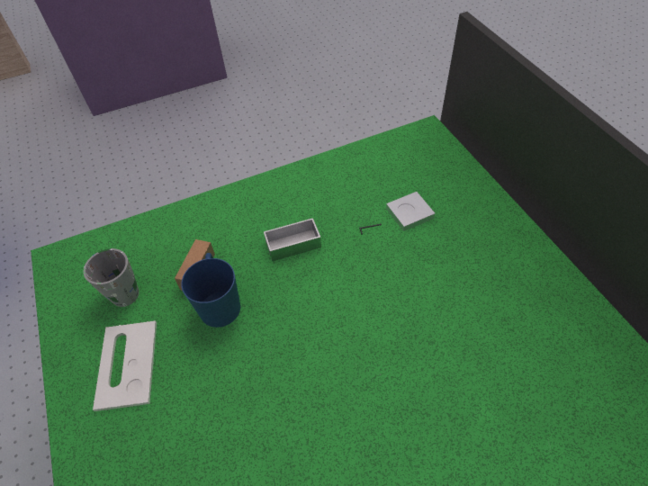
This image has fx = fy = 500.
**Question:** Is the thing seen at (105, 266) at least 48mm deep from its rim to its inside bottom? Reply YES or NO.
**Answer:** YES

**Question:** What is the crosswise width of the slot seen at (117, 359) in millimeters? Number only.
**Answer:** 22

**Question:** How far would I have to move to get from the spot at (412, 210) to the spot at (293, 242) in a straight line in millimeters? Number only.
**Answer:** 262

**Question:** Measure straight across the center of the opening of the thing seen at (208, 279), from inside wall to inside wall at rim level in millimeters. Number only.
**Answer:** 90

